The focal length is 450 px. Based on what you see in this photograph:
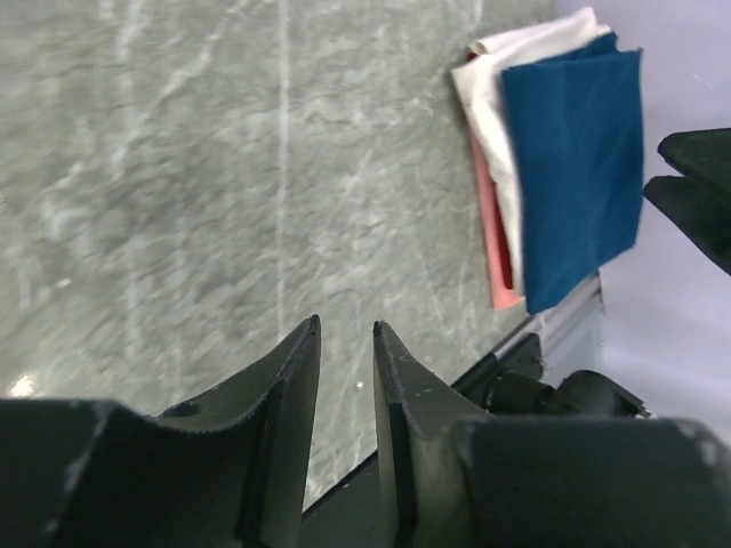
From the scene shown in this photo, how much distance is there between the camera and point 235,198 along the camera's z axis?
31.3 centimetres

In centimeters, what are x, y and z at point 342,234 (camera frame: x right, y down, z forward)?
(-1.8, -3.5, 37.4)

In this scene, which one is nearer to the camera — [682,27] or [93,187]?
[93,187]

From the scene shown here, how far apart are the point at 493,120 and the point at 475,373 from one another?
274 millimetres

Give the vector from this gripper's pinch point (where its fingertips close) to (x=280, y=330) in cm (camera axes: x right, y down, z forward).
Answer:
(-5.9, 2.4, 19.8)

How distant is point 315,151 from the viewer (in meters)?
0.349

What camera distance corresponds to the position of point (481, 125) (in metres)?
0.408

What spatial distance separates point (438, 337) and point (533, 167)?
0.190 meters

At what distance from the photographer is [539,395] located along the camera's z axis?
47.6 cm

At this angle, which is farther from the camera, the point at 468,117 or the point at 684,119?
the point at 684,119

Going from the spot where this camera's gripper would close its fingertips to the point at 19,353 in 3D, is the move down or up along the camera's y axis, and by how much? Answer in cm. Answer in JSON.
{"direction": "down", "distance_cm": 2.5}

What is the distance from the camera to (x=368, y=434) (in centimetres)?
42.0

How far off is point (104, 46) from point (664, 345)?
762 mm

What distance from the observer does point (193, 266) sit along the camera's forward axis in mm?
300

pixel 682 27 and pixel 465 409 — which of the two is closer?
pixel 465 409

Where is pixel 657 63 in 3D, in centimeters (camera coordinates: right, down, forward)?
(34.0, -24.8, 51.2)

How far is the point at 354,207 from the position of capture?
37.9 cm

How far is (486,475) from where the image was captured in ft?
0.103

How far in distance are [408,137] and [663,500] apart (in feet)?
1.327

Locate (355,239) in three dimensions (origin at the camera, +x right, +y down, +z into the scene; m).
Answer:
(-0.007, -0.032, 0.383)

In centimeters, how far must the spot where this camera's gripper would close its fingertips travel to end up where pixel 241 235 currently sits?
19.3

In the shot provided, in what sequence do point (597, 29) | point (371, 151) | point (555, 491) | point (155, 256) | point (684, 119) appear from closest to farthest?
point (555, 491) → point (155, 256) → point (371, 151) → point (597, 29) → point (684, 119)

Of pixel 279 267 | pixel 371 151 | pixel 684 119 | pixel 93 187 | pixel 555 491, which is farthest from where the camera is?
pixel 684 119

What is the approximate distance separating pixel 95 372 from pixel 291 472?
221 mm

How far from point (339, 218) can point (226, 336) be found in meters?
0.130

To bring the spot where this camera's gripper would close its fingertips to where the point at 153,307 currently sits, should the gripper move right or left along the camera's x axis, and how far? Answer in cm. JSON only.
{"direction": "left", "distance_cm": 12.9}

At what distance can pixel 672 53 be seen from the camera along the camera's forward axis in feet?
1.635
